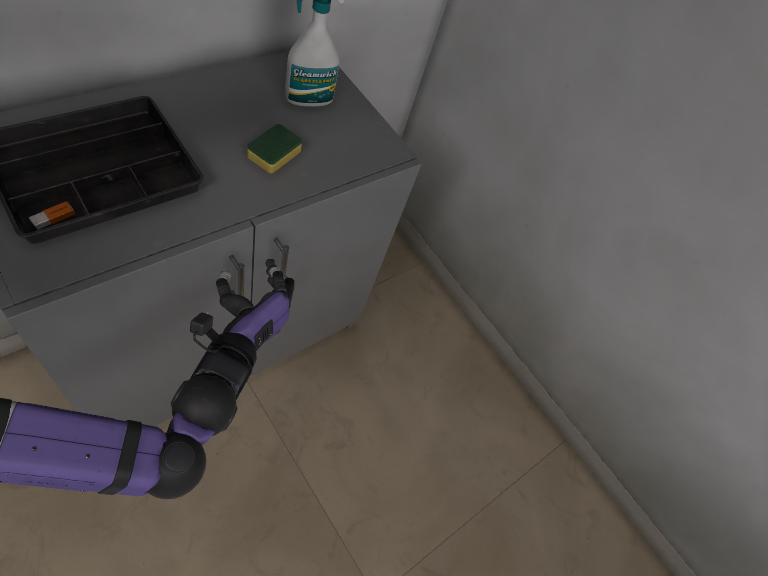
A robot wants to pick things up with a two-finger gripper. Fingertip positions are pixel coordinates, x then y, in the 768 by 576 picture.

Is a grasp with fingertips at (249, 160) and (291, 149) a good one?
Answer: No

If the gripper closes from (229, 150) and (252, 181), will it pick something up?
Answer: No

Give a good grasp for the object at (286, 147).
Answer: [[243, 151], [279, 174]]

